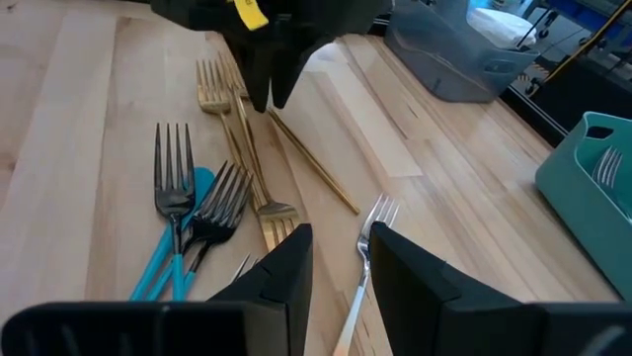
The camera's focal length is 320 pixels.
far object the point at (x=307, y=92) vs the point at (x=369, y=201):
point at (x=307, y=92)
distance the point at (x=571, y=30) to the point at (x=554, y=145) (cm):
427.7
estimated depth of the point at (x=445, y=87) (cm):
42.6
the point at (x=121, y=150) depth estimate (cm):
23.5
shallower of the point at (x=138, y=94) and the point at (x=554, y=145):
point at (x=138, y=94)
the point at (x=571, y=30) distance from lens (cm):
350.3
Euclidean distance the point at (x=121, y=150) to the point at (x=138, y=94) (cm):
7.2
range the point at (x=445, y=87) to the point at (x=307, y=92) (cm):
19.7
